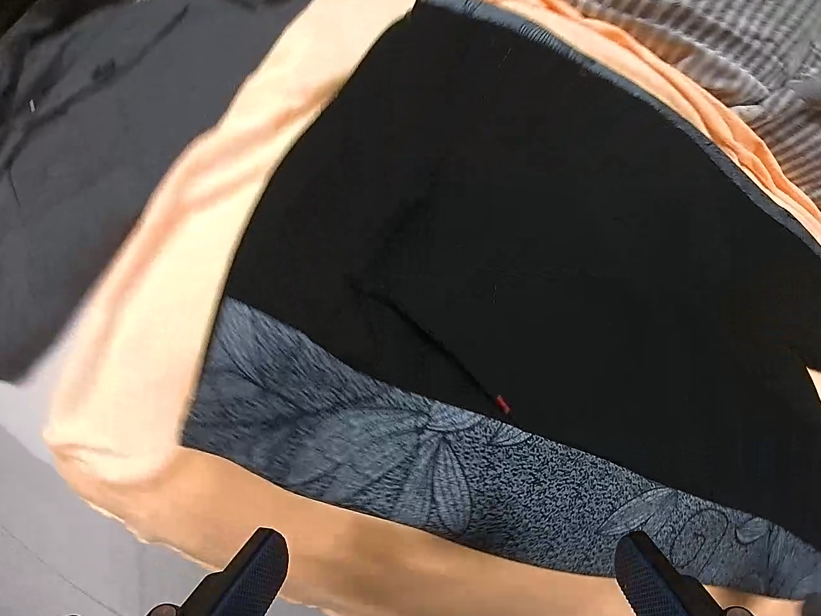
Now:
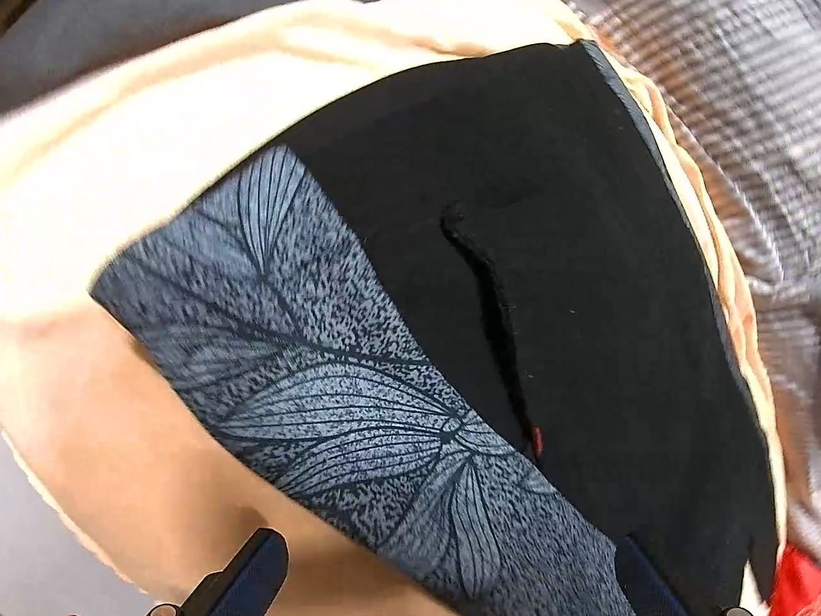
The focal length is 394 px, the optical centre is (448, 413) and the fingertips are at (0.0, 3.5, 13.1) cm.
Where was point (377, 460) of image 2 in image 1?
[376, 464]
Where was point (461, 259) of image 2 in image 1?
[381, 303]
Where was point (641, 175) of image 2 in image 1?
[549, 81]
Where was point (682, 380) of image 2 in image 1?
[667, 266]
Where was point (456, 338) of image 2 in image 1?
[410, 357]
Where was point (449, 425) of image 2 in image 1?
[420, 421]
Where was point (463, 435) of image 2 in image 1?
[433, 423]
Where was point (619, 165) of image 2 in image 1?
[517, 91]
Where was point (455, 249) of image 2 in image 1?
[373, 299]
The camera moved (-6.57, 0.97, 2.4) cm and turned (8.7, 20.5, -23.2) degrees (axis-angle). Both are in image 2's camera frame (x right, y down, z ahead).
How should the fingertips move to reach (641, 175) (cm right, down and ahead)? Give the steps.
Same point in image 1: (549, 81)
Lens distortion: too large to triangulate
Depth by eye ≈ 21.1 cm
Right of the camera ≈ 13.3 cm
Down from the camera ≈ -16.5 cm
Offset = (right, down, depth) − fingertips = (13.3, -16.5, 21.1) − (0.0, 3.5, 13.1) = (13.3, -20.0, 8.0) cm
Between the fingers? no
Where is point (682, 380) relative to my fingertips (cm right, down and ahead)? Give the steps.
Same point in image 1: (667, 266)
Lens distortion: too large to triangulate
Depth by eye ≈ 23.1 cm
Right of the camera ≈ 15.8 cm
Down from the camera ≈ -2.2 cm
Offset = (right, down, depth) − fingertips = (15.8, -2.2, 23.1) − (0.0, 3.5, 13.1) = (15.8, -5.7, 10.0) cm
Between the fingers? no
